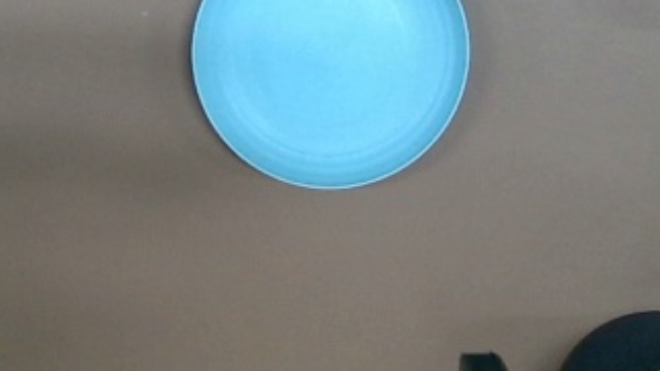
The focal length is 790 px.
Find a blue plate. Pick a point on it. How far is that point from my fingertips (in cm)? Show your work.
Where the fingertips would meet: pixel (231, 365), depth ≈ 16.4 cm
Blue plate: pixel (330, 37), depth ≈ 58.4 cm
Ahead = object depth - fingertip depth = 58.4 - 16.4 = 42.0 cm
Right of the fingertips ≈ 4.5 cm
Down from the fingertips ≈ -9.1 cm
Distance = √(ahead² + right² + down²) = √(42.0² + 4.5² + (-9.1)²) = 43.2 cm
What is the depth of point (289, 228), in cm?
61.1
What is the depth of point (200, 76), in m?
0.578
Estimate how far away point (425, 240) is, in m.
0.612
